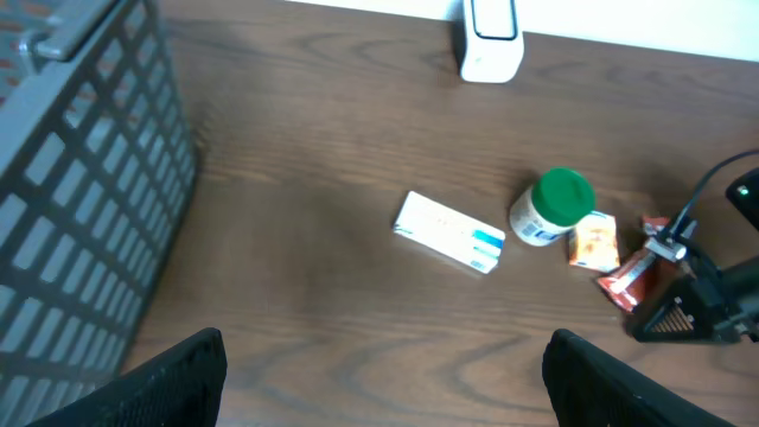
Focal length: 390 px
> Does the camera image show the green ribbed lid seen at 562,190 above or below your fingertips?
In the camera image, the green ribbed lid seen at 562,190 is above the fingertips.
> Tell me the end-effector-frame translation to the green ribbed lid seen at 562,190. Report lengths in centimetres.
It's 20.0cm to the right, 9.2cm down and 32.3cm forward in the gripper's frame.
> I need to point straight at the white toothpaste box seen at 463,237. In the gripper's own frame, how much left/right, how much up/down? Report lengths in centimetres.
Go 9.4cm to the right and 14.9cm down.
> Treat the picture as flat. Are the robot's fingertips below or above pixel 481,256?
The robot's fingertips appear below pixel 481,256 in the picture.
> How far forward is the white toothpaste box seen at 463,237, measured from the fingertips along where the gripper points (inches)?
Approx. 12.5in.
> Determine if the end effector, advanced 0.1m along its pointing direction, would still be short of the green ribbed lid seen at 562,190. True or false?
true
